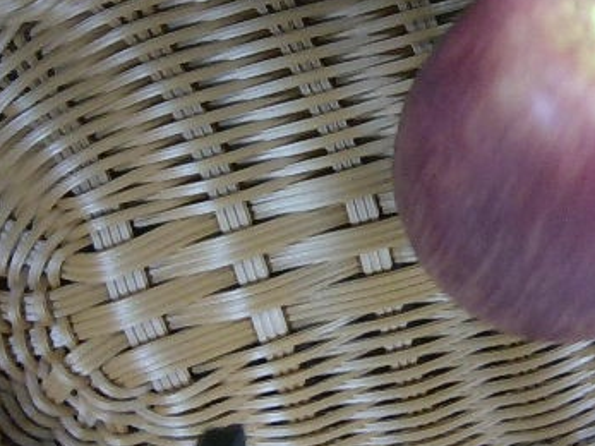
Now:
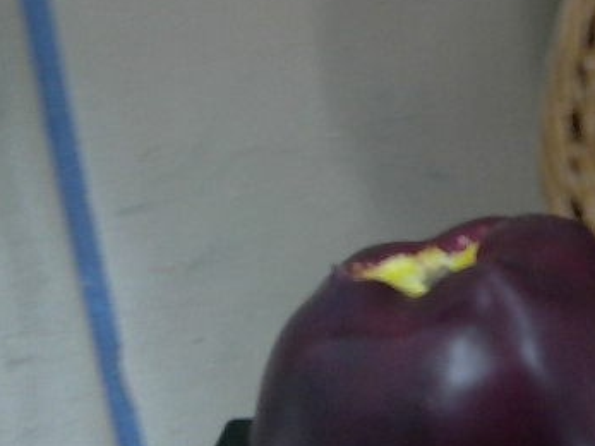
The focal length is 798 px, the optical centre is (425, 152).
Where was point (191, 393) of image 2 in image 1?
out of view
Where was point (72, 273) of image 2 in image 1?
out of view
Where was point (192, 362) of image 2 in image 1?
out of view
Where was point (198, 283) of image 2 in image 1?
out of view
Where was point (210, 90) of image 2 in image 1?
out of view
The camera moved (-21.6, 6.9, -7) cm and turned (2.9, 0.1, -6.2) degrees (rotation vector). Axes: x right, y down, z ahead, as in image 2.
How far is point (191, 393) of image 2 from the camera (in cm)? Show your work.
Same point in image 1: out of view, so can't triangulate
Depth by eye ≈ 30.2 cm
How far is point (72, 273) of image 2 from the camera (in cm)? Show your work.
Same point in image 1: out of view, so can't triangulate
Depth by eye ≈ 28.8 cm
